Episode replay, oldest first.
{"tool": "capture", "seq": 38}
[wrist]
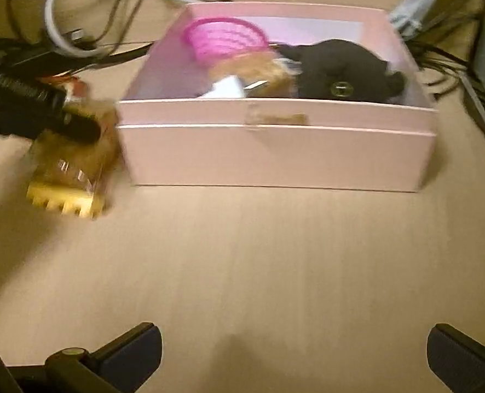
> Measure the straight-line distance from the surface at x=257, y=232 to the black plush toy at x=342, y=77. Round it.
The distance separating the surface at x=257, y=232 and the black plush toy at x=342, y=77 is roughly 0.12 m.
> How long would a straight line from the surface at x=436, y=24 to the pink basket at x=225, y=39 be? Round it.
The pink basket at x=225, y=39 lies at a distance from the surface at x=436, y=24 of about 0.22 m.
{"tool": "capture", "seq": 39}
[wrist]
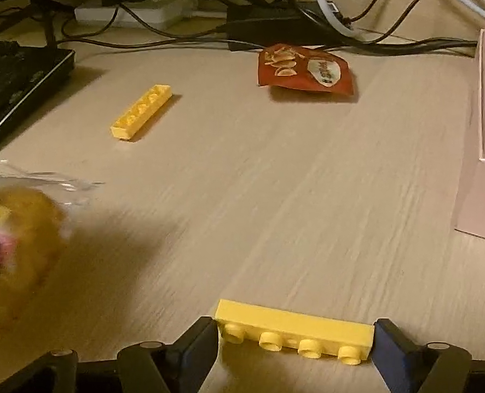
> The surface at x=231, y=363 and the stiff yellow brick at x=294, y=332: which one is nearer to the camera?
Looking at the surface at x=231, y=363 and the stiff yellow brick at x=294, y=332, what sits nearer the lens is the stiff yellow brick at x=294, y=332.
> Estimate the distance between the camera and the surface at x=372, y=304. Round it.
The z-distance from the camera to the surface at x=372, y=304 is 0.18 m.
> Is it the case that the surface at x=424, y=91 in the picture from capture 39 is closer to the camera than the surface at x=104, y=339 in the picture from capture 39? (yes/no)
no
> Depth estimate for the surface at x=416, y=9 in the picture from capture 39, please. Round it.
The distance from the camera to the surface at x=416, y=9 in the picture from capture 39 is 0.36 m.
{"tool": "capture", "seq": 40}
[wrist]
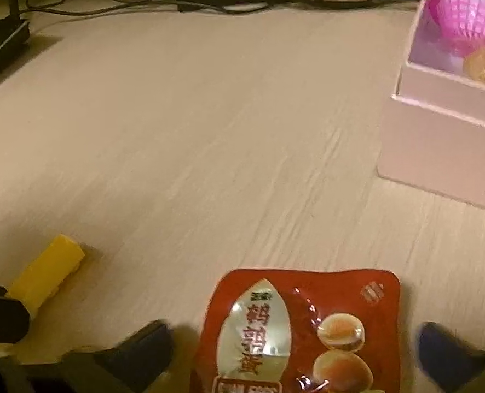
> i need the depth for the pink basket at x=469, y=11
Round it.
From where the picture was taken, the pink basket at x=469, y=11 is about 0.25 m away.
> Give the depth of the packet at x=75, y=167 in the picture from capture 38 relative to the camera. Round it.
In camera coordinates, the packet at x=75, y=167 in the picture from capture 38 has a depth of 0.26 m.
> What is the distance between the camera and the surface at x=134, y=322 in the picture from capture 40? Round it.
Seen from the camera, the surface at x=134, y=322 in the picture from capture 40 lies at a depth of 0.16 m.
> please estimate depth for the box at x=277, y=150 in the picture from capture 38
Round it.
The camera's distance to the box at x=277, y=150 in the picture from capture 38 comes out to 0.26 m.
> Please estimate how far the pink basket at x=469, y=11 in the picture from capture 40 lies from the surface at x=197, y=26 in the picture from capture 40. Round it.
Between the pink basket at x=469, y=11 in the picture from capture 40 and the surface at x=197, y=26 in the picture from capture 40, the distance is 0.23 m.
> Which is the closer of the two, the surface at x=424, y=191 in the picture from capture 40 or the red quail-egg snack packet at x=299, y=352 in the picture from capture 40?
Between the surface at x=424, y=191 in the picture from capture 40 and the red quail-egg snack packet at x=299, y=352 in the picture from capture 40, the one closer to the camera is the red quail-egg snack packet at x=299, y=352 in the picture from capture 40.
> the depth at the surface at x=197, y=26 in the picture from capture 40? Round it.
The surface at x=197, y=26 in the picture from capture 40 appears at a camera distance of 0.35 m.
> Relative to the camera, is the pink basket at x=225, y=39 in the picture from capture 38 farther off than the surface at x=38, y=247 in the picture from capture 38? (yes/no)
yes
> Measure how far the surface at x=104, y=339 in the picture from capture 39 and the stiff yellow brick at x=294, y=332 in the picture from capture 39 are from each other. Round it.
Measured in 3D, the distance from the surface at x=104, y=339 in the picture from capture 39 to the stiff yellow brick at x=294, y=332 in the picture from capture 39 is 0.10 m.
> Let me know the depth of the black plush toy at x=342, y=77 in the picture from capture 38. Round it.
Judging by eye, the black plush toy at x=342, y=77 in the picture from capture 38 is 0.27 m from the camera.
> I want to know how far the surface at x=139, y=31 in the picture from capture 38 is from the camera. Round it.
The range from the camera to the surface at x=139, y=31 in the picture from capture 38 is 0.46 m.
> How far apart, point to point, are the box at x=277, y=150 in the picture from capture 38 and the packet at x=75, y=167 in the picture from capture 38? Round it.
A straight line from the box at x=277, y=150 in the picture from capture 38 to the packet at x=75, y=167 in the picture from capture 38 would be 0.14 m long.
